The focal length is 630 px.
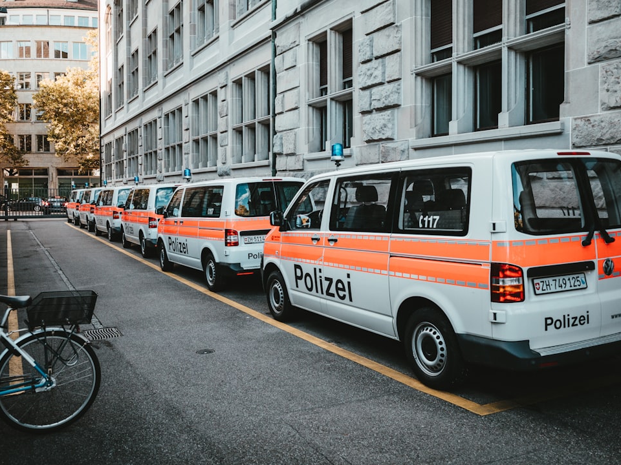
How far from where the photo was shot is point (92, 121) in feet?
178

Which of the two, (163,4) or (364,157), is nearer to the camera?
(364,157)

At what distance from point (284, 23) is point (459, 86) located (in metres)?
7.38

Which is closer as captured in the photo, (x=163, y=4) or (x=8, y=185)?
(x=163, y=4)

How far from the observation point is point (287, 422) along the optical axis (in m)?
4.59

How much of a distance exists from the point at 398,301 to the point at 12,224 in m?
33.0

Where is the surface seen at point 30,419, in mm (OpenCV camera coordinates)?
(-1985, 1329, 4401)

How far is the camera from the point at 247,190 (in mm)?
10089

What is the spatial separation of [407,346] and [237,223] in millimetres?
4987

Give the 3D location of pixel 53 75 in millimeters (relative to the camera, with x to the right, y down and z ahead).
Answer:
(-29477, -17985, 71160)

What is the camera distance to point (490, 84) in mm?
10760

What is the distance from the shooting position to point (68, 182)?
7213cm

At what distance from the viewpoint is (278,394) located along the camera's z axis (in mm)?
5210

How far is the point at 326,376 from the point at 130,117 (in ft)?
109

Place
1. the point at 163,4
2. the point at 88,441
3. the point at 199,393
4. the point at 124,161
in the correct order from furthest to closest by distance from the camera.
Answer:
the point at 124,161, the point at 163,4, the point at 199,393, the point at 88,441

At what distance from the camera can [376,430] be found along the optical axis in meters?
4.45

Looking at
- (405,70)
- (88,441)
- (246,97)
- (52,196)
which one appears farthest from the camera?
(52,196)

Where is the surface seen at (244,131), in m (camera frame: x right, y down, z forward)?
(-2.15, -3.28, 20.24)

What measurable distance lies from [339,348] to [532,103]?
537 centimetres

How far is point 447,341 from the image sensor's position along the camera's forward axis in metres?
5.09

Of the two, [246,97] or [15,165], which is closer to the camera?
[246,97]

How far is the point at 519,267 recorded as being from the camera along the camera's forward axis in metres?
4.59

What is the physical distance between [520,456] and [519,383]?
1.62 m
